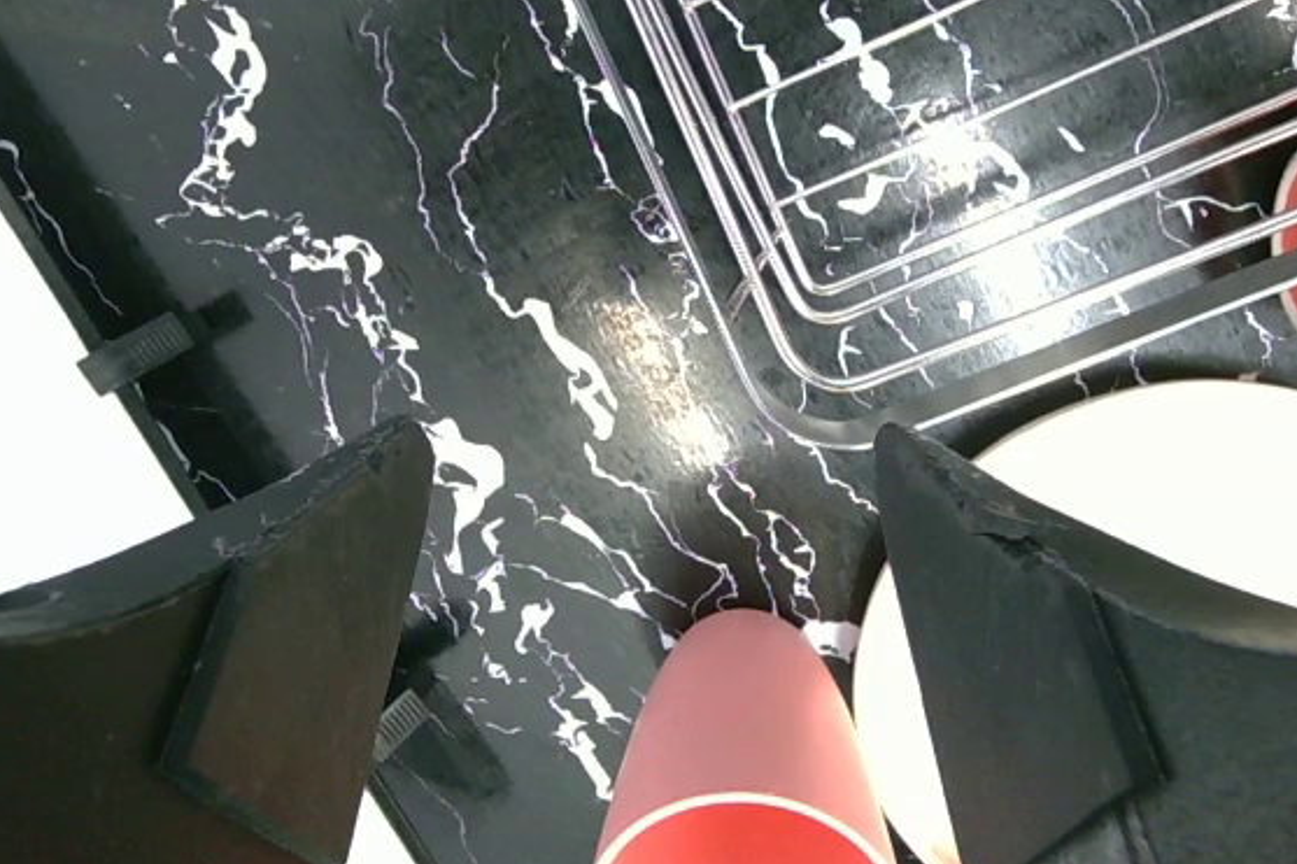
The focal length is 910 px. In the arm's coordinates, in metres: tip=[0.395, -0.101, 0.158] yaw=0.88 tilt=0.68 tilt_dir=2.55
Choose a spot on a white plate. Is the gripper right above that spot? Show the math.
White plate: pixel (1265, 487)
Where the gripper would land: (696, 298)
Error right in the picture ≈ 0.180 m
Error up in the picture ≈ -0.054 m
Picture right, in the arm's axes = (cos(yaw), sin(yaw)) = (cos(0.88), sin(0.88)) = (0.637, 0.771)
Picture up, in the arm's axes = (-sin(yaw), cos(yaw)) = (-0.771, 0.637)
Move = error right · picture right + error up · picture up = 0.180 · (0.637, 0.771) + (-0.054) · (-0.771, 0.637) = (0.156, 0.104) m
New position = tip + move = (0.395, -0.101) + (0.156, 0.104) = (0.551, 0.003) m
Distance to move = √(0.156² + 0.104²) = 0.187 m
Lined up (within 0.02 m)? 0.187 ≥ 0.02, so no
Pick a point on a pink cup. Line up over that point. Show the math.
Pink cup: pixel (743, 776)
Where the gripper would land: (696, 298)
Error right in the picture ≈ 0.018 m
Error up in the picture ≈ -0.100 m
Picture right, in the arm's axes = (cos(yaw), sin(yaw)) = (cos(0.88), sin(0.88)) = (0.637, 0.771)
Picture up, in the arm's axes = (-sin(yaw), cos(yaw)) = (-0.771, 0.637)
Move = error right · picture right + error up · picture up = 0.018 · (0.637, 0.771) + (-0.100) · (-0.771, 0.637) = (0.089, -0.050) m
New position = tip + move = (0.395, -0.101) + (0.089, -0.050) = (0.484, -0.151) m
Distance to move = √(0.089² + (-0.050)²) = 0.102 m
Lined up before the move (within 0.02 m)? 0.102 ≥ 0.02, so no
